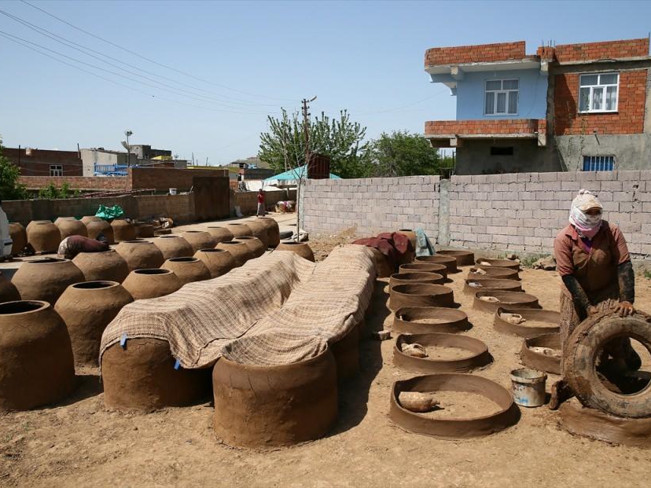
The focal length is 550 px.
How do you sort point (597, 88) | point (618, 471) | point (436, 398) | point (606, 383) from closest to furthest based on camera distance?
point (618, 471) → point (606, 383) → point (436, 398) → point (597, 88)

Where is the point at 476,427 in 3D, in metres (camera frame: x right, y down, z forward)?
(1.13, 1.37, 4.12)

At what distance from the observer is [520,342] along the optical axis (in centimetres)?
658

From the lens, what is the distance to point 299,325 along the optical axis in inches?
208

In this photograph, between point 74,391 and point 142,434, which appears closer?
point 142,434

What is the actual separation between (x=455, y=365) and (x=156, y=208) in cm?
1737

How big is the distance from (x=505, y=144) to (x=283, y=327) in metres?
18.1

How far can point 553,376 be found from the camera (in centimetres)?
543

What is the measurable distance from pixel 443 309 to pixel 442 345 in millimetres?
1149

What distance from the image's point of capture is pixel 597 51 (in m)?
19.4

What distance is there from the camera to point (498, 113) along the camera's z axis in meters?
21.6

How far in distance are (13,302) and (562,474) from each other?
5057 mm

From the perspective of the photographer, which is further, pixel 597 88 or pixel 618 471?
pixel 597 88

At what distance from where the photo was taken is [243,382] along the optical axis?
4037mm

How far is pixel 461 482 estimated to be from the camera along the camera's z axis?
3.52 meters

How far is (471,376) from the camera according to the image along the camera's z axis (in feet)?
16.9

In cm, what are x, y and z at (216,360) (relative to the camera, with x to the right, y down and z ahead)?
(-91, 97, 461)

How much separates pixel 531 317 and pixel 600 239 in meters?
3.26

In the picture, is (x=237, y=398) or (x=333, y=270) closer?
(x=237, y=398)

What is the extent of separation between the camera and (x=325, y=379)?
169 inches

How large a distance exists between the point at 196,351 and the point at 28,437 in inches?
56.9

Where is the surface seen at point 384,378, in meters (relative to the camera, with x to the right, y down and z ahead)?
(0.60, 1.35, 5.56)

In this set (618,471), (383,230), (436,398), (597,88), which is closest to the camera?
(618,471)
